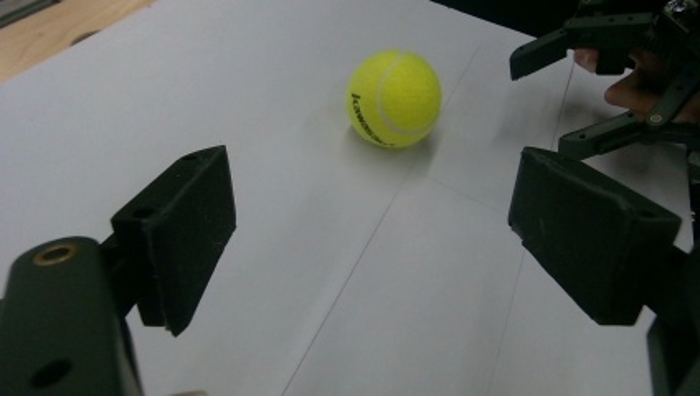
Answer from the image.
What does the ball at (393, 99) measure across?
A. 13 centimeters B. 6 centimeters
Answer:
B
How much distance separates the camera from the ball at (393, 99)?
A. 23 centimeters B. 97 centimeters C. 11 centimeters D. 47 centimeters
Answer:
A
